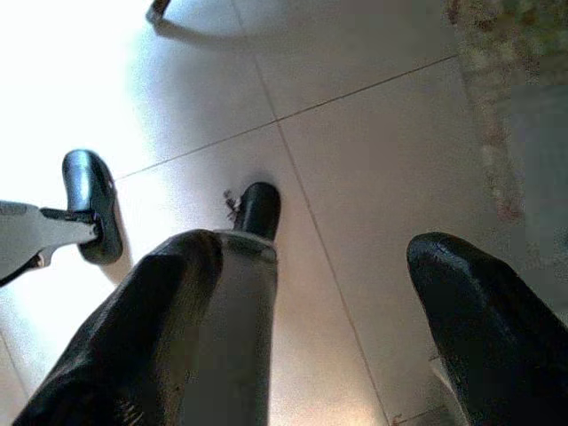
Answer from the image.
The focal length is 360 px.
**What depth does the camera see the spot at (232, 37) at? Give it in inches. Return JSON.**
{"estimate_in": 23.6}

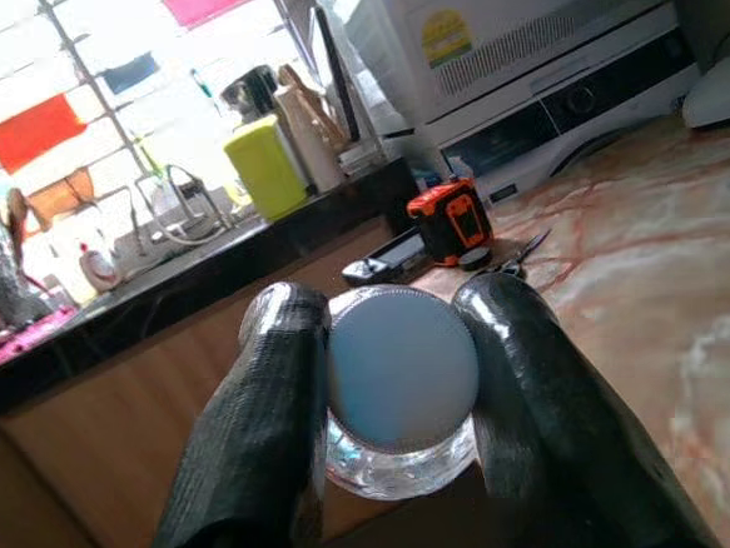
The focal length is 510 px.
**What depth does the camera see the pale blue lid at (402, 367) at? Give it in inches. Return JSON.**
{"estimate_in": 3.4}

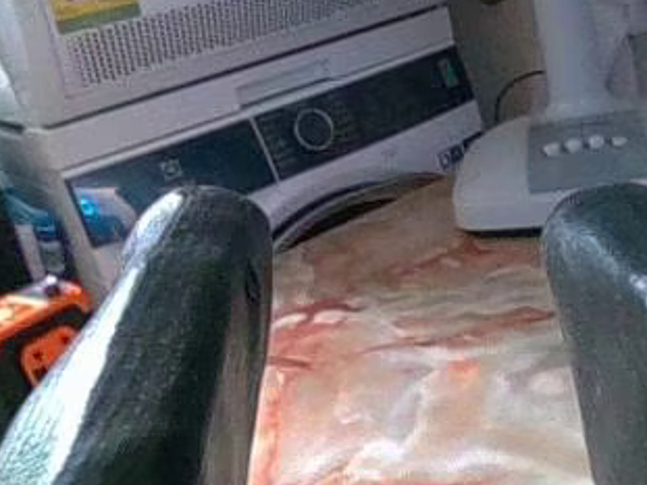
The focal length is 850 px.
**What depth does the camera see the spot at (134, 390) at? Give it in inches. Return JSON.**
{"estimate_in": 2.6}

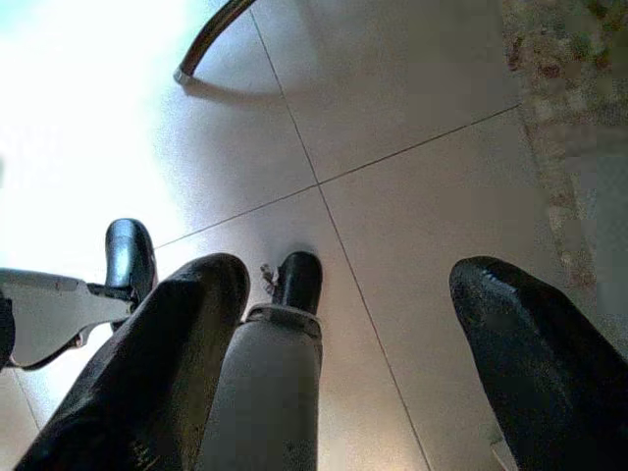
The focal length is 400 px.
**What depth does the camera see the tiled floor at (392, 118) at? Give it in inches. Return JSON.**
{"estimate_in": 24.0}

